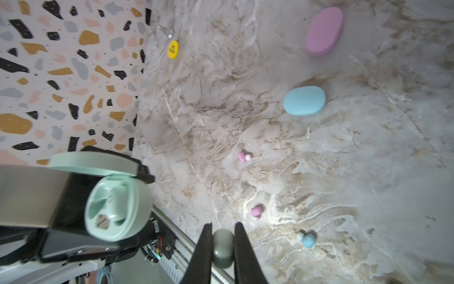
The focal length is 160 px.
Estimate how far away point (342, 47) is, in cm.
23.8
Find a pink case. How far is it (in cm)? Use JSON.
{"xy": [325, 28], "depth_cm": 23.2}
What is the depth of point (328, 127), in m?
0.245
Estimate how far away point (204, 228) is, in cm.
8.5
